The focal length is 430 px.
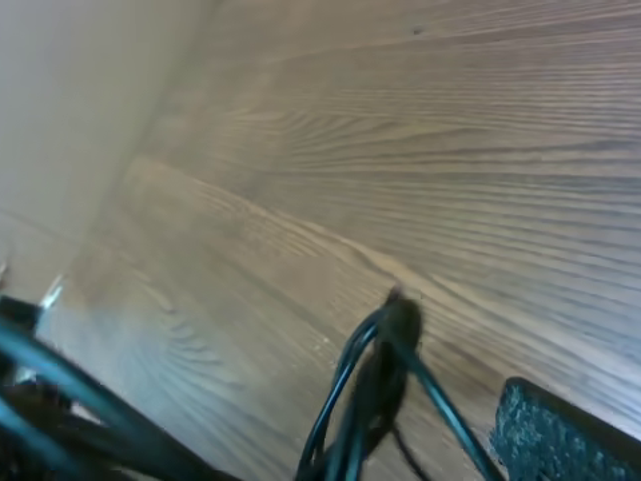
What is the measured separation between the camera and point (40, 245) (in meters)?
0.84

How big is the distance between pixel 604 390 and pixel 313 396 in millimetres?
196

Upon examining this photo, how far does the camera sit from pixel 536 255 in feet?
0.92

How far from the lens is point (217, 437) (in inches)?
15.65

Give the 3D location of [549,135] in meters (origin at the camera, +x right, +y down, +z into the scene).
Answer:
(0.156, -0.072, 0.307)

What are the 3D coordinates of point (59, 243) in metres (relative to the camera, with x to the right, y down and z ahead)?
(-0.545, 0.007, 0.862)

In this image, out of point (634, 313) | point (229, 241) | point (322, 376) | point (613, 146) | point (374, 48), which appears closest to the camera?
point (634, 313)

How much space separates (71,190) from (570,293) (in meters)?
0.90

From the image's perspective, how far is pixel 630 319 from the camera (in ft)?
0.78

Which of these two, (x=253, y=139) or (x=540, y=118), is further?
(x=253, y=139)

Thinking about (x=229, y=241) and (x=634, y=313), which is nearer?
(x=634, y=313)

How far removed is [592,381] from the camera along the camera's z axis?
23.6 cm

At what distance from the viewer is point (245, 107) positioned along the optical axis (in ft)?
2.09

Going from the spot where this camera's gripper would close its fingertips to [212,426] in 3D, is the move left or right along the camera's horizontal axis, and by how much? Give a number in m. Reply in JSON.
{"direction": "left", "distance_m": 0.096}

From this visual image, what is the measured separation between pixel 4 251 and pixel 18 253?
0.90 inches

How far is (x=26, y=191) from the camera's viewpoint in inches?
31.75

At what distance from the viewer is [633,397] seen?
0.22 meters

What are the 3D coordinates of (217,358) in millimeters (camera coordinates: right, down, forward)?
(-108, 123, 444)

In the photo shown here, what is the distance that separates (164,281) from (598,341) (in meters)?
0.50

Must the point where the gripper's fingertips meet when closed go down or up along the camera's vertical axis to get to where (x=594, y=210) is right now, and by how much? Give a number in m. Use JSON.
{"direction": "up", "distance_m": 0.052}

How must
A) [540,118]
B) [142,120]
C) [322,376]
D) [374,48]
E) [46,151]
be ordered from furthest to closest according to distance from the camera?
[142,120] > [46,151] > [374,48] > [322,376] > [540,118]

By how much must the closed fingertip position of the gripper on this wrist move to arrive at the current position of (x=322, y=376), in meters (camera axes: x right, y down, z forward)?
(0.008, 0.074, 0.254)

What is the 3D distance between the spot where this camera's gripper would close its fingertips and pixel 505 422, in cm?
4.7

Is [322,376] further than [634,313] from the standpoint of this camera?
Yes

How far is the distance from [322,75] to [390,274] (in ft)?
0.98

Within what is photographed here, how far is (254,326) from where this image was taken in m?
0.43

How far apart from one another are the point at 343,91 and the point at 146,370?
41.1 cm
